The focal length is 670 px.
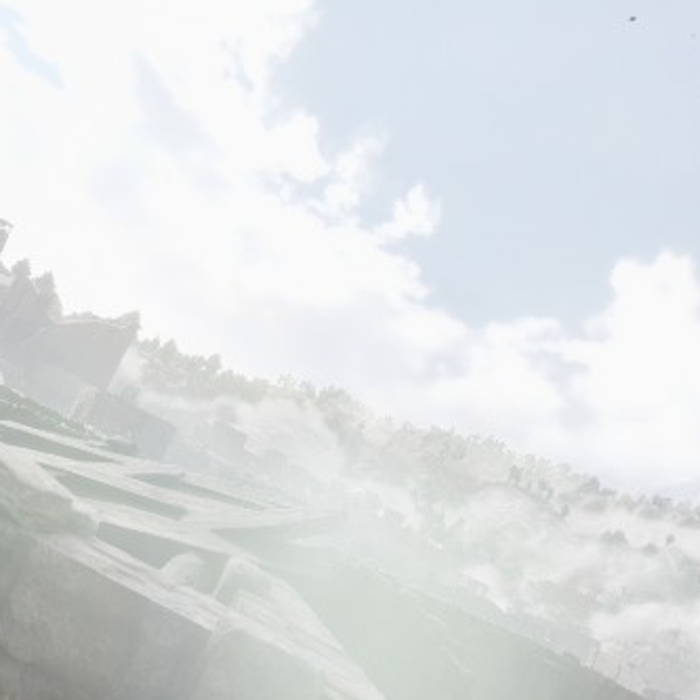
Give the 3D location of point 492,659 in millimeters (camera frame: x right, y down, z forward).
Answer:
(4430, 9860, 20642)

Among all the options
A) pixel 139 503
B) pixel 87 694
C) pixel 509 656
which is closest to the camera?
pixel 87 694

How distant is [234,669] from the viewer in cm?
185

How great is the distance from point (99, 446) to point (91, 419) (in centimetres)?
3431

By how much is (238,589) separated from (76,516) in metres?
1.41

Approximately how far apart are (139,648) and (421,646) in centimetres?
1059

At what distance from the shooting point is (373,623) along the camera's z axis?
11361 mm

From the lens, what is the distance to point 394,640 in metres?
11.3

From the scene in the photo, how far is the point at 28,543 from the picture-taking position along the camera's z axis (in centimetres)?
187

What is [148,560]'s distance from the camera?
11129mm

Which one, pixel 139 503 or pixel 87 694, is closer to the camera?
pixel 87 694

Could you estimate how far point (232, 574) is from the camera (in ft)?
11.8

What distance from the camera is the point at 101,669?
1.83m

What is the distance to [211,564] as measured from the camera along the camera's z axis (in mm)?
6060

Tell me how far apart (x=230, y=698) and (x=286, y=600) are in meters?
2.42

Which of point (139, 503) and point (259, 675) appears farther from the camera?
point (139, 503)

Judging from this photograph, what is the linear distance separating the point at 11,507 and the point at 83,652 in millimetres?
489

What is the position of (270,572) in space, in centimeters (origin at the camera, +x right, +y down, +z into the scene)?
(-77, 213, 608)

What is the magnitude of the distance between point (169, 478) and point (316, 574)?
379cm

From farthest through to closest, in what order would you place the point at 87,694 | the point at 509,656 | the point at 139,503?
the point at 509,656 > the point at 139,503 > the point at 87,694

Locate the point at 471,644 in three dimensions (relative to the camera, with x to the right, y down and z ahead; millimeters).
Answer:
(3772, 9404, 20652)

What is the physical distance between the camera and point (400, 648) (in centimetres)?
1131

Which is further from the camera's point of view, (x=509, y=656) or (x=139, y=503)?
(x=509, y=656)
